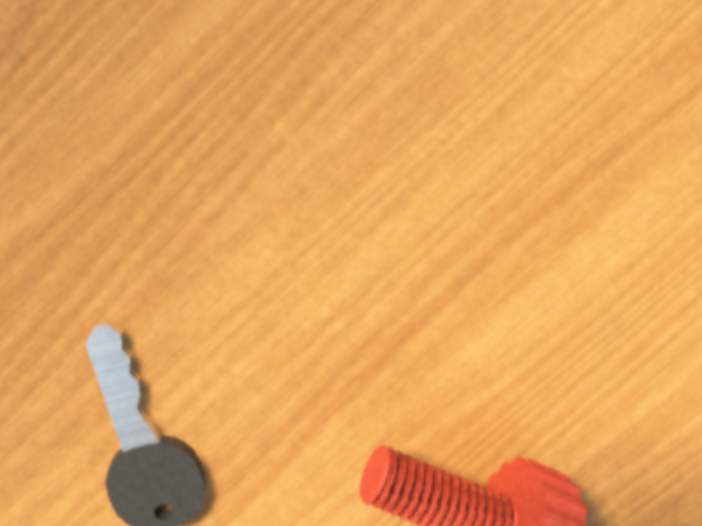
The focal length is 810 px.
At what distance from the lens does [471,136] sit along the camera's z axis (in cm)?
15.6

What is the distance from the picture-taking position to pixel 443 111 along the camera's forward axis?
15.4 centimetres

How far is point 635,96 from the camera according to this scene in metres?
0.157

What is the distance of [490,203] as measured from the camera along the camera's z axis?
0.160 m

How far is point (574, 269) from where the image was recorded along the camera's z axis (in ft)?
0.546

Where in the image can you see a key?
[143,450]

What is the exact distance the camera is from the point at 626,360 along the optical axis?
17.4 cm

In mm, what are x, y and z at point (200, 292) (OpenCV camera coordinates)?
(-30, 6, 159)

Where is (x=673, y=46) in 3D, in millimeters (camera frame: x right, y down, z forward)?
(60, -41, 155)

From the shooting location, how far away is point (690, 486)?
0.605 feet

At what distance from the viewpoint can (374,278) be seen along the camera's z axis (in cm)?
16.2

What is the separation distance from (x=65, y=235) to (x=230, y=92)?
42mm
